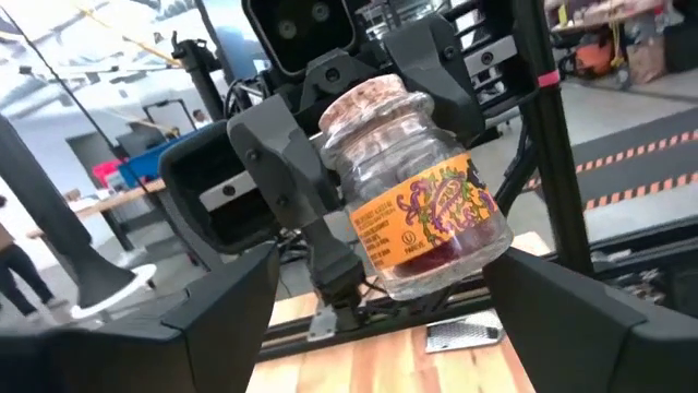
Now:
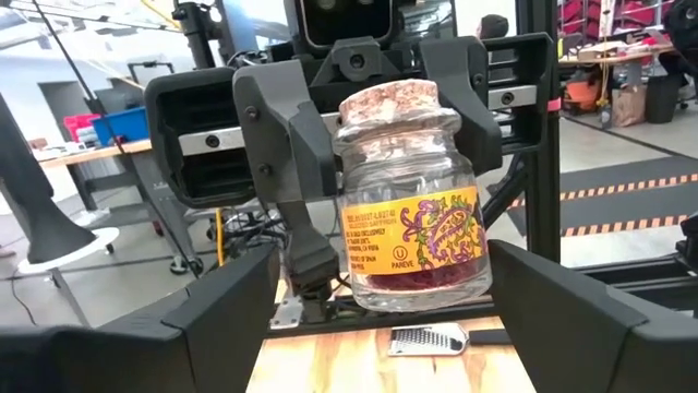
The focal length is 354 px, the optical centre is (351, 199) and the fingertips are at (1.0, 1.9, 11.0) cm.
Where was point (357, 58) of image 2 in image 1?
[331, 72]
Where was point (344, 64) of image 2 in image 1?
[321, 82]
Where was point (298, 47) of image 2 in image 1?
[277, 80]
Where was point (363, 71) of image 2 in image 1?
[341, 81]
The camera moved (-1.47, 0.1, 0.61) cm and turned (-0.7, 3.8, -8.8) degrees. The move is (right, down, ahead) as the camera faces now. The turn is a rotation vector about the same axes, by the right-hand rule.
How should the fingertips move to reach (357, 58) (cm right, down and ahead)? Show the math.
Match in image 1: (331, 72)
Lens distortion: small
Corrected for the turn = (331, 72) rotated by (0.7, -3.8, 8.8) degrees = (328, 63)
Disparity in x = 328 − 357 = -29 px
Pixels from centre = 328 − 351 = -23 px
Depth = (focal length × move right − pixels from centre × move ahead) ÷ disparity = (354 × (-1.47) − (-23) × 0.61) ÷ (-29) = (-520.38 − (-14.03)) ÷ (-29) = -506.35 ÷ (-29) = 17.5 cm
Right of the camera = (x − centre x) × depth ÷ focal length = (357 − 351) × 17.5 ÷ 354 = 0.3 cm
Down from the camera = (y − centre y) × depth ÷ focal length = (58 − 199) × 17.5 ÷ 354 = -7.0 cm
From the fingertips = (right, down, depth) − fingertips = (0.3, -7.0, 17.5) − (1.0, 1.9, 11.0) = (-0.7, -8.9, 6.5) cm
Between the fingers? no
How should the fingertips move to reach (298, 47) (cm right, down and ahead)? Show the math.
Match in image 1: (277, 80)
Lens distortion: small
Corrected for the turn = (277, 80) rotated by (0.7, -3.8, 8.8) degrees = (272, 61)
Disparity in x = 272 − 298 = -26 px
Pixels from centre = 272 − 351 = -79 px
Depth = (focal length × move right − pixels from centre × move ahead) ÷ disparity = (354 × (-1.47) − (-79) × 0.61) ÷ (-26) = (-520.38 − (-48.19)) ÷ (-26) = -472.19 ÷ (-26) = 18.2 cm
Right of the camera = (x − centre x) × depth ÷ focal length = (298 − 351) × 18.2 ÷ 354 = -2.7 cm
Down from the camera = (y − centre y) × depth ÷ focal length = (47 − 199) × 18.2 ÷ 354 = -7.8 cm
From the fingertips = (right, down, depth) − fingertips = (-2.7, -7.8, 18.2) − (1.0, 1.9, 11.0) = (-3.7, -9.7, 7.2) cm
Between the fingers? no
